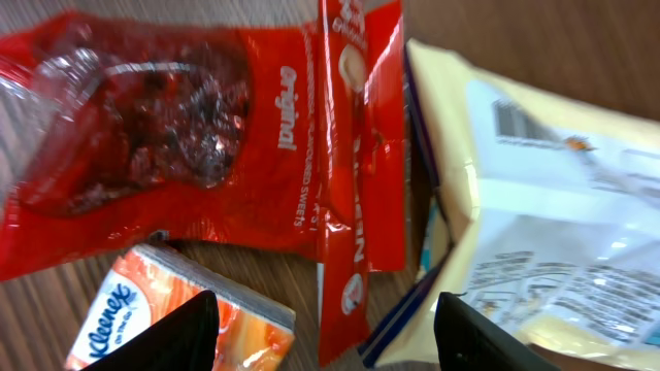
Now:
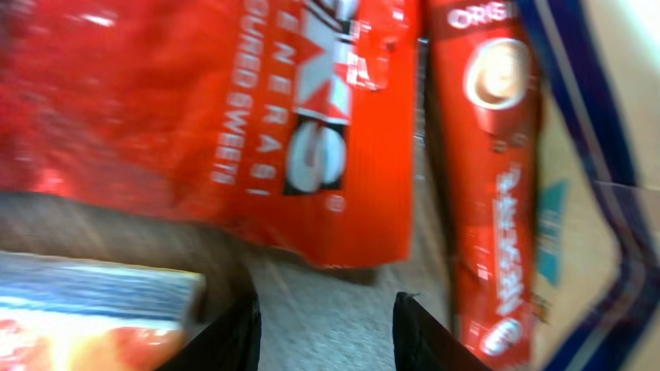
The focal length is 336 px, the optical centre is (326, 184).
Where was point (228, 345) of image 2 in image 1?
on the gripper
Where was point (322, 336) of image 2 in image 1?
hidden
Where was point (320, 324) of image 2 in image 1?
hidden
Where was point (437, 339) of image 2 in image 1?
on the gripper
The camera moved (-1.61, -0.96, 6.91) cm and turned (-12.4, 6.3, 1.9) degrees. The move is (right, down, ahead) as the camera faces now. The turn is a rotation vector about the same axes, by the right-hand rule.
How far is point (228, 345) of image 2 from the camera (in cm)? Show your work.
Match in image 1: it moves with the camera, so can't triangulate
Estimated depth ≈ 6.6 cm
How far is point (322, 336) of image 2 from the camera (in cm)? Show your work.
Match in image 1: hidden, so can't triangulate
Estimated depth ≈ 10.6 cm
